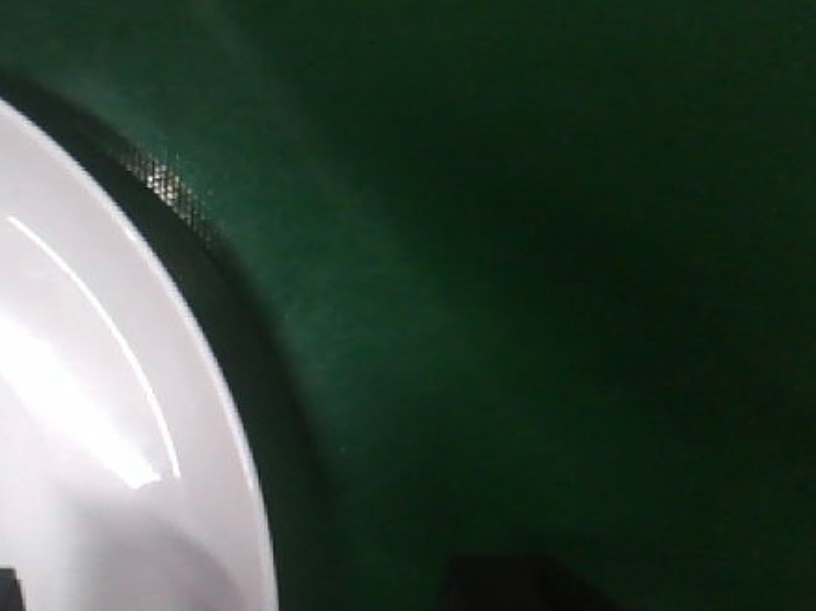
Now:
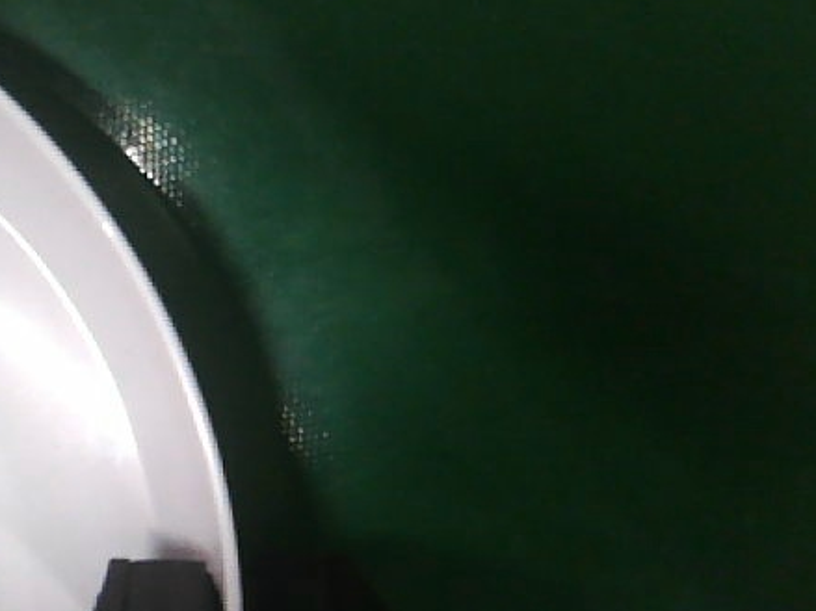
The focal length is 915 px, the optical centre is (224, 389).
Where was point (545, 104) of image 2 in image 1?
[533, 159]
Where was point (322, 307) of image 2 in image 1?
[341, 336]
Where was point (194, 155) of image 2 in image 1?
[224, 201]
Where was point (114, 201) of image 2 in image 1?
[157, 245]
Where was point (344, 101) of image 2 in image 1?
[358, 157]
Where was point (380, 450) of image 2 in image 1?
[393, 462]
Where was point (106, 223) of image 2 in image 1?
[154, 264]
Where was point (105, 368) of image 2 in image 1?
[150, 390]
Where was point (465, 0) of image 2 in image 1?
[462, 71]
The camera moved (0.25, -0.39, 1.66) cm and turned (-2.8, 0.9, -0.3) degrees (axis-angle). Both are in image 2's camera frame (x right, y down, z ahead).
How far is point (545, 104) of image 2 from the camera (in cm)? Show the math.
Same point in image 1: (533, 159)
Lens distortion: small
Corrected for the turn = (533, 159) rotated by (2.8, -0.9, 0.3) degrees = (522, 114)
Shift in x = 522 - 545 = -23 px
Pixels from centre = 522 - 224 = 298 px
Depth = (focal length * move right - pixels from centre * move ahead) / shift = (915 * 0.25 - 298 * 1.66) / (-23) = (228.75 - 494.68) / (-23) = -265.93 / (-23) = 11.6 cm
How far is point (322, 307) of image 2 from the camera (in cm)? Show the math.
Same point in image 1: (341, 336)
Lens distortion: small
Corrected for the turn = (341, 336) rotated by (2.8, -0.9, 0.3) degrees = (327, 292)
Shift in y = 292 - 307 = -15 px
Pixels from centre = 292 - 389 = -97 px
Depth = (focal length * move down - pixels from centre * move ahead) / shift = (915 * (-0.39) - (-97) * 1.66) / (-15) = (-356.85 - (-161.02)) / (-15) = -195.83 / (-15) = 13.1 cm
